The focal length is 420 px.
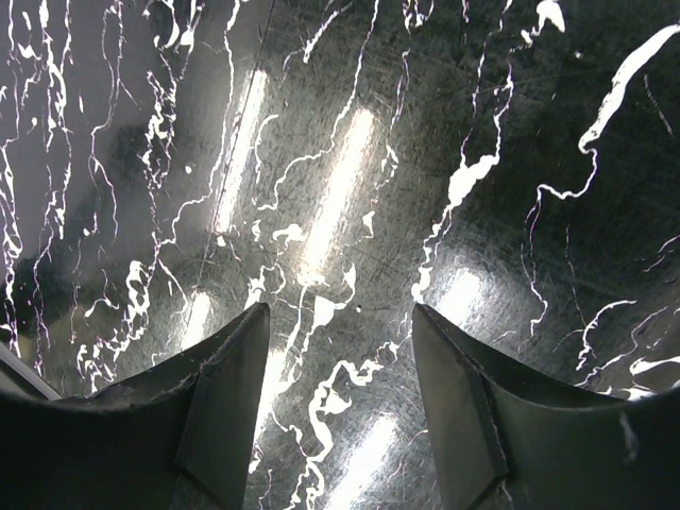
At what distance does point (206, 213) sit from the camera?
10.32 inches

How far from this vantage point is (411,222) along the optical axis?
0.206 meters

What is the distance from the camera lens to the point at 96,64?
10.59 inches

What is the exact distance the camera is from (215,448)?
0.088 meters

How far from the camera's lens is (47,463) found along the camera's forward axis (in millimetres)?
44

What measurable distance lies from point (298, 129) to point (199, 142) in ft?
0.230

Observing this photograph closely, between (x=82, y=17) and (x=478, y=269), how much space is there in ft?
0.946

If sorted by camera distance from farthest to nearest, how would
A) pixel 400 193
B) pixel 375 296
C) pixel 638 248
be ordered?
pixel 375 296 → pixel 400 193 → pixel 638 248

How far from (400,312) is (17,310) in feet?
1.295

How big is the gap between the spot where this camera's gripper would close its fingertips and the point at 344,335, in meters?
0.096

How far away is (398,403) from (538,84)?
176mm

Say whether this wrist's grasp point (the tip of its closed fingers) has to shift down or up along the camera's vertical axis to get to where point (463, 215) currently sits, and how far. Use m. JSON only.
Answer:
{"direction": "up", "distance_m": 0.040}

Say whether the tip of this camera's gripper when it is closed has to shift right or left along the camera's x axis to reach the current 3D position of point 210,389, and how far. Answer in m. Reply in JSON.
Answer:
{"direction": "left", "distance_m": 0.026}

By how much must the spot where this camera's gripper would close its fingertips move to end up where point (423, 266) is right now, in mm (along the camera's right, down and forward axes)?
(42, -16, 61)

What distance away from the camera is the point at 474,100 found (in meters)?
0.179

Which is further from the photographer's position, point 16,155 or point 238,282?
point 16,155

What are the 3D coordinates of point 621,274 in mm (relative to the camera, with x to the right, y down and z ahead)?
(116, 6, 173)

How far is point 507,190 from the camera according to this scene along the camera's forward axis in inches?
7.22

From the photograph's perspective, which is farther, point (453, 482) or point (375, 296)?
point (375, 296)

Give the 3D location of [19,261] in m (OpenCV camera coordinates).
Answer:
(-0.297, 0.002, 0.376)

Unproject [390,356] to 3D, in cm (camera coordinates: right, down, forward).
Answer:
(2.6, 5.4, 23.2)

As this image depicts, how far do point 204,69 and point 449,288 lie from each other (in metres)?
0.182

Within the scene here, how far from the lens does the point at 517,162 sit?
0.178m

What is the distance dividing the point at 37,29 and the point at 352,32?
0.782 feet

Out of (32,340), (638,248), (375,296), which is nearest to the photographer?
(638,248)

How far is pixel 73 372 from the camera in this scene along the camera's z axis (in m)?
0.389

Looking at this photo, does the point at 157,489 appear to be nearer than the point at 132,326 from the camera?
Yes
